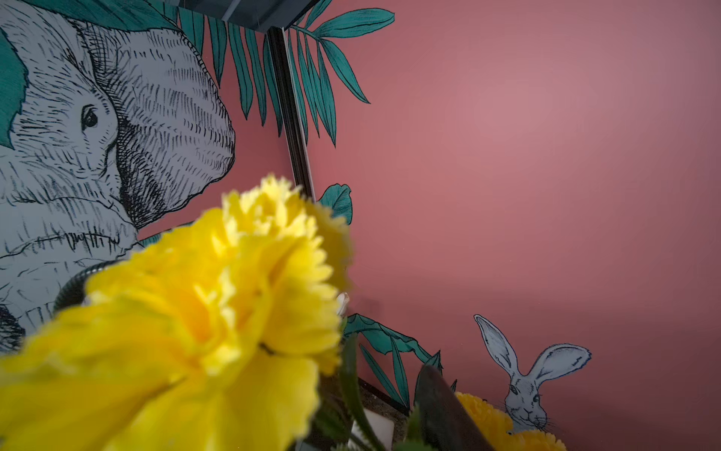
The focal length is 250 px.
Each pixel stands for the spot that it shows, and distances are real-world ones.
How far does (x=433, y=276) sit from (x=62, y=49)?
0.75 metres

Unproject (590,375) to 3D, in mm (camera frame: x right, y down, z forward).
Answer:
(354, 203, 381)

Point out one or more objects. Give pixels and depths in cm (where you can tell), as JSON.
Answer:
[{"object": "stem", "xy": [350, 391], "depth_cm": 9.4}, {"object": "frilly yellow flower", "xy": [218, 312]}]

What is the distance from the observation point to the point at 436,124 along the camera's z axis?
45.5 cm

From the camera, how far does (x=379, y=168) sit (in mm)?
564

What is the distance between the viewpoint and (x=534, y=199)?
38.0cm

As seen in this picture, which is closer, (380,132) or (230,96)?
(380,132)

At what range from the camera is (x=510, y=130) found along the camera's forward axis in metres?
0.38

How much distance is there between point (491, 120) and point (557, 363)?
0.38 meters

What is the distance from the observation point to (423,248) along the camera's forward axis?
1.743ft

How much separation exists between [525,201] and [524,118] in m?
0.11

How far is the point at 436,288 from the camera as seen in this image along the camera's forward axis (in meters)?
0.53

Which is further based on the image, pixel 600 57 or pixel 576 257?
pixel 576 257

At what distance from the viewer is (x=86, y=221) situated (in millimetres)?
437

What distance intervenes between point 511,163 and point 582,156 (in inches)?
3.22

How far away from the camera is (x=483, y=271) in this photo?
0.46 meters

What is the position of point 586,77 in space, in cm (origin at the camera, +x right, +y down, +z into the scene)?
(28.7, -17.9, 31.4)
